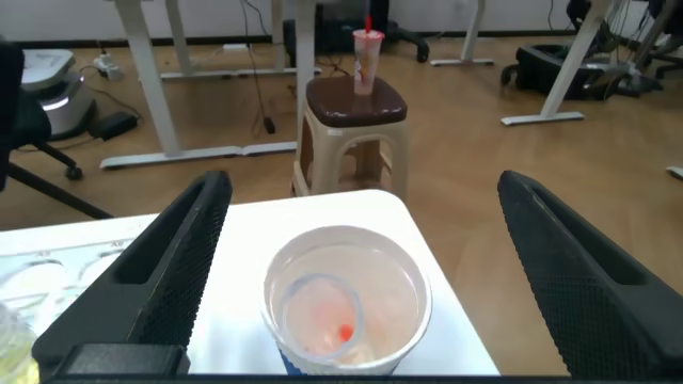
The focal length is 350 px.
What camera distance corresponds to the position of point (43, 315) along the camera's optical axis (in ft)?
0.516

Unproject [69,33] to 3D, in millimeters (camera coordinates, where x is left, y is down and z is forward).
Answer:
(1956, -1179, 2490)

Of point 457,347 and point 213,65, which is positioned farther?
point 213,65

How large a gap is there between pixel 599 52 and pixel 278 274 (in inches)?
117.38

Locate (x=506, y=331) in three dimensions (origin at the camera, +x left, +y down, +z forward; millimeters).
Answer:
(-488, 395, 1002)

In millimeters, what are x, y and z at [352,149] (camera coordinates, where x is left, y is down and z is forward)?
(-57, -192, 1457)

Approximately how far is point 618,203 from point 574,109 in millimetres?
936

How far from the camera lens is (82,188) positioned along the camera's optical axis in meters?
1.386

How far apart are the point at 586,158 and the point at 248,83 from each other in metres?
1.965

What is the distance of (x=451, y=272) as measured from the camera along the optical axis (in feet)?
3.758

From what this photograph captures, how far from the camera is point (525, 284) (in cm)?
113.0

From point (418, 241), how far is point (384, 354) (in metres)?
0.171

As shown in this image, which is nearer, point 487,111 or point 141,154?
point 141,154

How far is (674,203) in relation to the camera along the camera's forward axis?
1507 mm

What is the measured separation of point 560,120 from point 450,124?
0.707 meters

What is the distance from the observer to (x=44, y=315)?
0.158 meters

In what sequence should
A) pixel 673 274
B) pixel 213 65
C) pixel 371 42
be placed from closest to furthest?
1. pixel 371 42
2. pixel 673 274
3. pixel 213 65

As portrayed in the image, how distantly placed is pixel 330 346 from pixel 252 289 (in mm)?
132

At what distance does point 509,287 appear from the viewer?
1.119 m

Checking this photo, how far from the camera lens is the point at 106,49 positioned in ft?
8.383

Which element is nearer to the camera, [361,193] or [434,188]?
[361,193]

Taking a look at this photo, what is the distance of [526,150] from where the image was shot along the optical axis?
1.768 m

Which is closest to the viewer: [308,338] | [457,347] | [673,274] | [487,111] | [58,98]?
[308,338]
